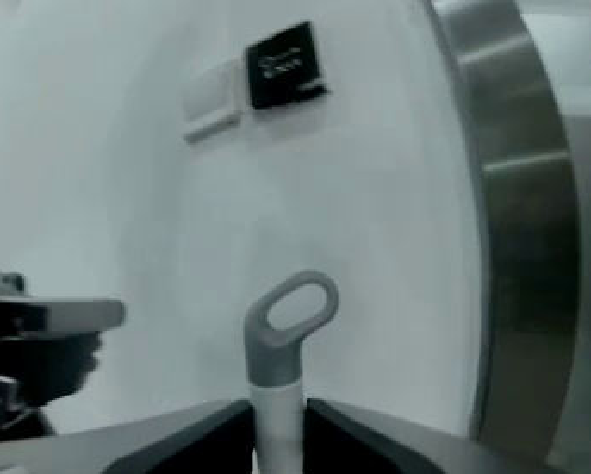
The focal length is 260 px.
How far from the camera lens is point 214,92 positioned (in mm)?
293

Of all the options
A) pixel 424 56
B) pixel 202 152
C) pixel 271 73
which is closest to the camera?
pixel 424 56

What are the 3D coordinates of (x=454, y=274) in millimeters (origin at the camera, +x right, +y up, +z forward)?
(132, -29, 197)

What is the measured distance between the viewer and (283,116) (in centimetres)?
26.2

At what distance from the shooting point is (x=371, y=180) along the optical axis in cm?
22.6

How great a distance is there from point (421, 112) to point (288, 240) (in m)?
0.169

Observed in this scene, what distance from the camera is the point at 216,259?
0.300 meters

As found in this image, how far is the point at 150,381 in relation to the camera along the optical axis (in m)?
0.354

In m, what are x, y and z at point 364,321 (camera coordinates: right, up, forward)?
(0.065, -0.078, 0.230)

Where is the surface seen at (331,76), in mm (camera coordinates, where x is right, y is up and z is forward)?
(35, 158, 239)

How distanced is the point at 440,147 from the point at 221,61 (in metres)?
0.273

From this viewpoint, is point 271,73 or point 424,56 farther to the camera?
point 271,73

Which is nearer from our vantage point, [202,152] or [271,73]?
[271,73]

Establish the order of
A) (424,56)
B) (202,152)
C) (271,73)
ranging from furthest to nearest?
(202,152)
(271,73)
(424,56)

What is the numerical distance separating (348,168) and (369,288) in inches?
4.37

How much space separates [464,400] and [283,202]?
0.863ft

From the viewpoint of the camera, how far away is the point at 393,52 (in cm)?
21.2

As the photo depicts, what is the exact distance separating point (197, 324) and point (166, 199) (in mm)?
176

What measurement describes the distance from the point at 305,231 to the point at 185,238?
0.166 meters

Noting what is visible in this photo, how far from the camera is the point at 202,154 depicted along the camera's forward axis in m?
0.307

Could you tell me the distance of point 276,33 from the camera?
256 mm

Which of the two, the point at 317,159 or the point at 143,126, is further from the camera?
the point at 143,126

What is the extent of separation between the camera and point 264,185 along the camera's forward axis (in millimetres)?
272
